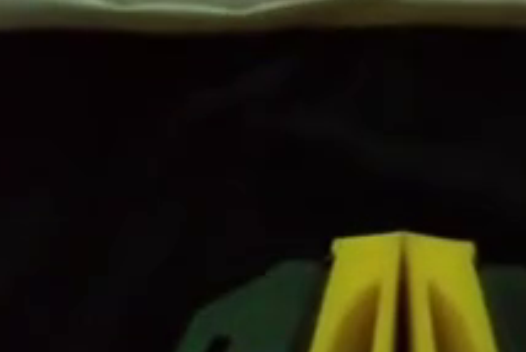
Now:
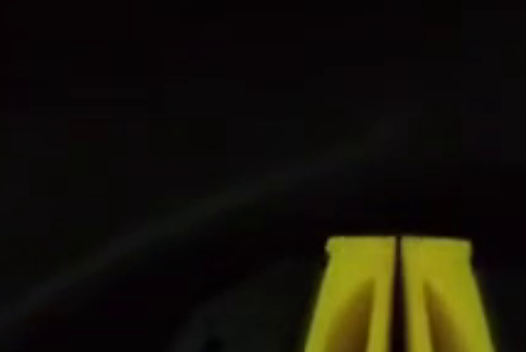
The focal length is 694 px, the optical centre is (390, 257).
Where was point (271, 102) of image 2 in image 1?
out of view
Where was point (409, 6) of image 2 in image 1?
out of view
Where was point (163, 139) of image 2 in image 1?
out of view
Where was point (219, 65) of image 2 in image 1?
out of view
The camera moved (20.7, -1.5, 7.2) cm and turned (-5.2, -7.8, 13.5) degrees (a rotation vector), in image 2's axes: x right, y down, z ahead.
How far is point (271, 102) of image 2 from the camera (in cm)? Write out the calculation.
Match in image 1: out of view, so can't triangulate
Estimated depth ≈ 23.9 cm
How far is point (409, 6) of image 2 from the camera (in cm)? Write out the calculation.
Match in image 1: out of view, so can't triangulate
Estimated depth ≈ 24.5 cm
